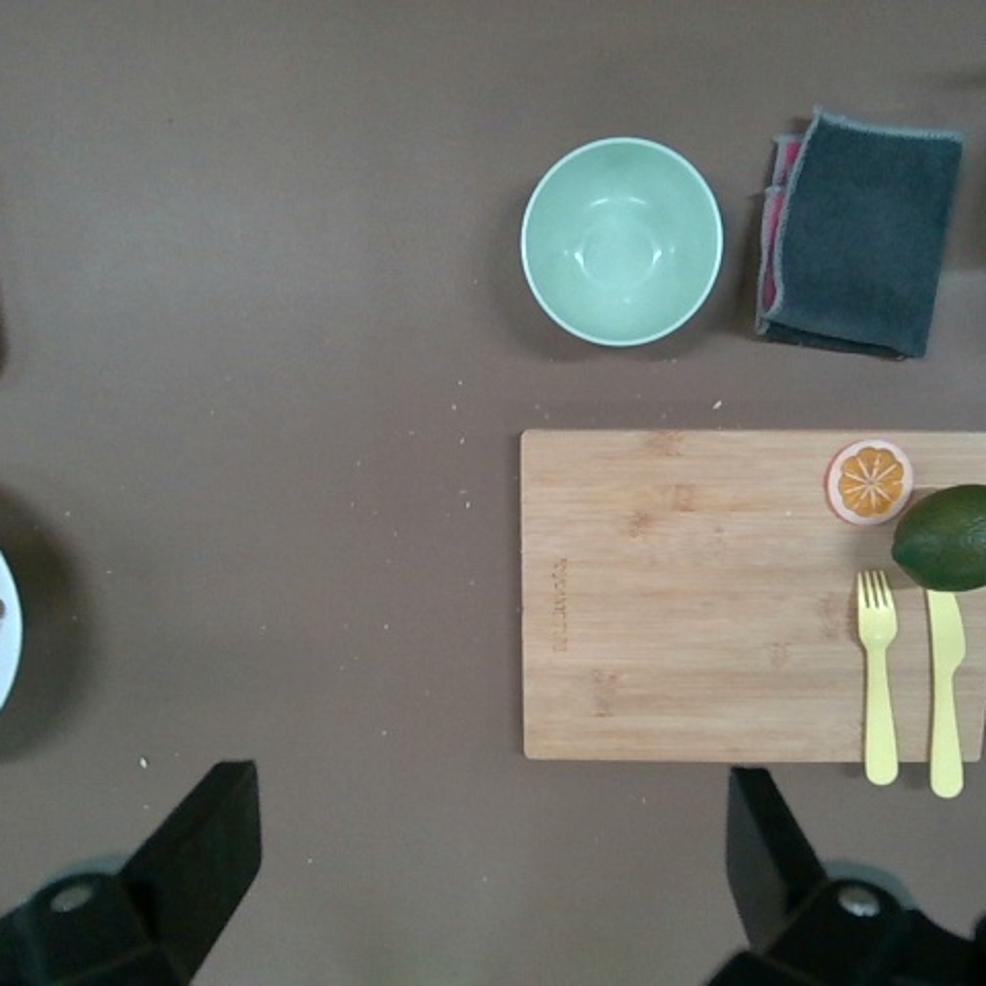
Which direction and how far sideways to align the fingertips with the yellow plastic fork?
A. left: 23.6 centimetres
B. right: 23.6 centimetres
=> B.
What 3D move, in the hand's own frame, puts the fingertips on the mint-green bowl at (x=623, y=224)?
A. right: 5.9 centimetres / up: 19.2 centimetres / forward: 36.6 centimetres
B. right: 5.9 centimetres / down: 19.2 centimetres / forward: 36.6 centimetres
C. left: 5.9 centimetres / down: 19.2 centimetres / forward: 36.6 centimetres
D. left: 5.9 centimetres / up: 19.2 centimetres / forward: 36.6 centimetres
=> A.
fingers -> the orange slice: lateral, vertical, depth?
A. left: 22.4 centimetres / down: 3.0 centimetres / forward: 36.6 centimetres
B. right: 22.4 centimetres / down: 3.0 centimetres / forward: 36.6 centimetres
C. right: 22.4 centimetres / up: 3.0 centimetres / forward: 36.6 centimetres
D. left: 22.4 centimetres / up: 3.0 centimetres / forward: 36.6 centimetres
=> C.
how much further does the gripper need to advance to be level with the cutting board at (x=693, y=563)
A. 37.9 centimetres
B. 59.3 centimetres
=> A.
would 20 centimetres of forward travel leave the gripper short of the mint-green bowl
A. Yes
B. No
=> A.
